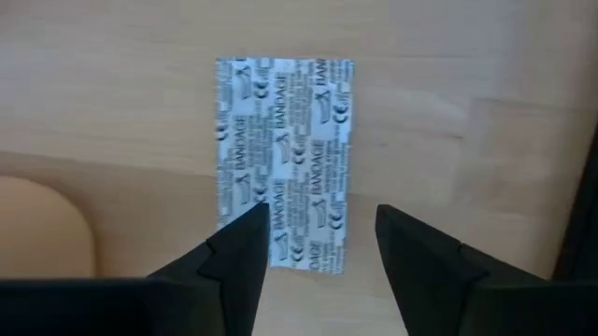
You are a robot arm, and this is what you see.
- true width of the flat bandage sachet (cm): 6
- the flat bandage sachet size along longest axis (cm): 9
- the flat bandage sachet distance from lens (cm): 13
